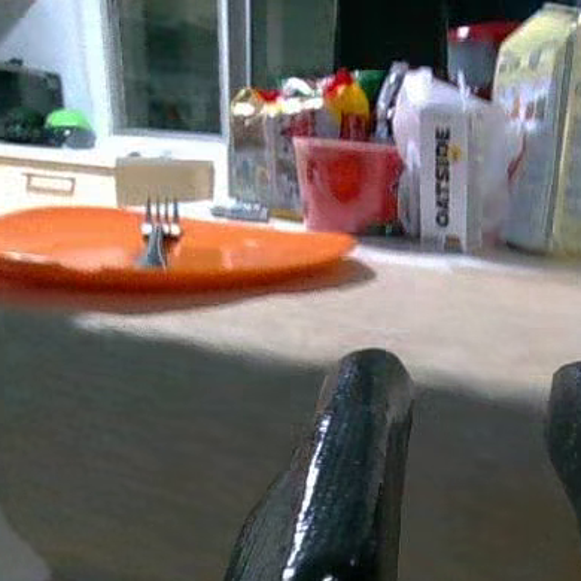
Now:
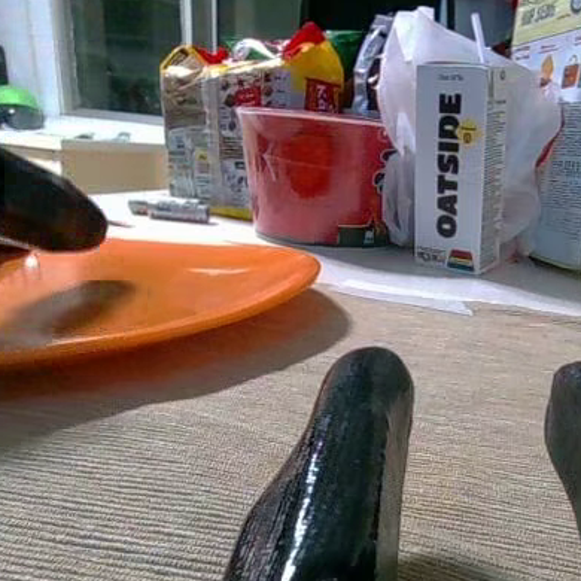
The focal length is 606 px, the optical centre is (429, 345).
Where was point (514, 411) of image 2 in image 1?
[463, 308]
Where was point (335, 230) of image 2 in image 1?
[364, 224]
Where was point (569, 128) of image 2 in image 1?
[530, 149]
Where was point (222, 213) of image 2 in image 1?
[278, 214]
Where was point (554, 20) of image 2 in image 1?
[520, 70]
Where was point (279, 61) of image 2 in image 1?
[321, 101]
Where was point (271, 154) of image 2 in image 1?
[318, 173]
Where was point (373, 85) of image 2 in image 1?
[390, 118]
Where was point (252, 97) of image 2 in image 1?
[301, 127]
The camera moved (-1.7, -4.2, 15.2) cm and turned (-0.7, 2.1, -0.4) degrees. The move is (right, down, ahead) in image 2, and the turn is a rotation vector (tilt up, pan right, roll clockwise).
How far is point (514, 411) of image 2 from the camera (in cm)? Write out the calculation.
Match in image 1: (463, 308)
Lens distortion: small
With the camera's turn undone = (463, 308) rotated by (0.7, -2.1, 0.4) degrees = (441, 301)
Shift in y = 301 - 411 = -110 px
Pixels from centre = 301 - 345 = -44 px
Depth = (focal length × move down - pixels from centre × move ahead) / shift = (606 × (-4.2) - (-44) × 15.2) / (-110) = (-2545.2 - (-668.8)) / (-110) = -1876.4 / (-110) = 17.1 cm
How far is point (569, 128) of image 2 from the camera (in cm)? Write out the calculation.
Match in image 1: (530, 149)
Lens distortion: small
With the camera's turn undone = (530, 149) rotated by (0.7, -2.1, 0.4) degrees = (509, 143)
Shift in x = 509 - 569 = -60 px
Pixels from centre = 509 - 429 = 80 px
Depth = (focal length × move right - pixels from centre × move ahead) / shift = (606 × (-1.7) - 80 × 15.2) / (-60) = (-1030.2 - 1216) / (-60) = -2246.2 / (-60) = 37.4 cm
